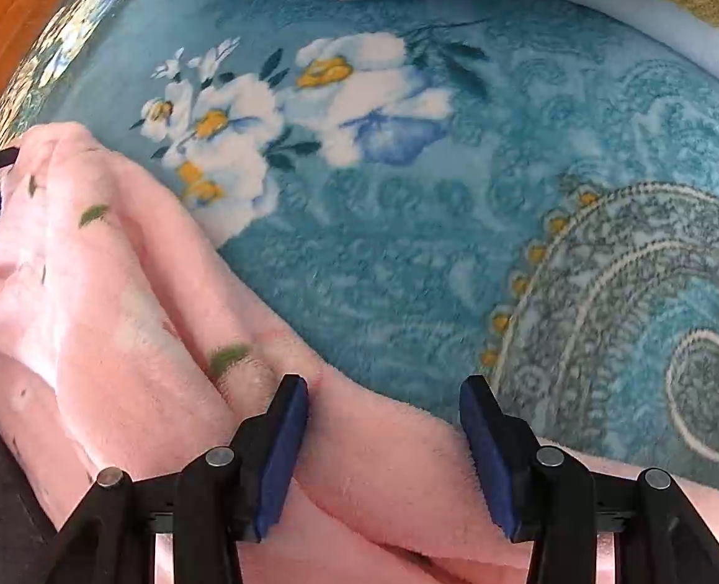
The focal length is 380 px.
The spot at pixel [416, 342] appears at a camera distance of 6 in.
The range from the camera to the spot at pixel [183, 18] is 10 in.
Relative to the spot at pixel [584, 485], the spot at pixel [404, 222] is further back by 4 in.
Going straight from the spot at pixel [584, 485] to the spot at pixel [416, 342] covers 4 in.
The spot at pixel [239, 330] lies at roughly 5 in from the camera.
